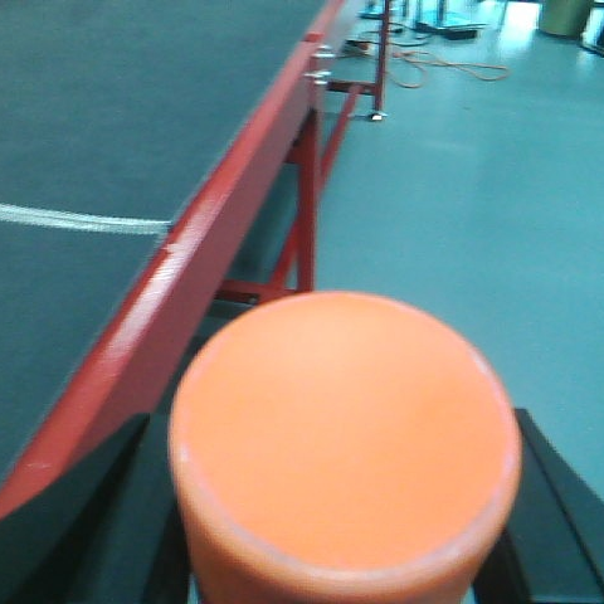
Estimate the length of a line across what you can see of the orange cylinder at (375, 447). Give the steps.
True size: about 4.7 cm
Edge pixels: (169, 447), (521, 447)
Apparent size = 521 - 169 = 352 px
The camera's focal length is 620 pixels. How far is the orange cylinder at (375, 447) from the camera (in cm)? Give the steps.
Distance = focal length * true size / apparent size = 620 * 4.7 / 352 = 8.3 cm
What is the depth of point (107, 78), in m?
0.920
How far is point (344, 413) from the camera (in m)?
0.085
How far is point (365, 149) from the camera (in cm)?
257.8
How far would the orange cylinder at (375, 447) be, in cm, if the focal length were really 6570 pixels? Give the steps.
Distance = focal length * true size / apparent size = 6570 * 4.7 / 352 = 87.7 cm
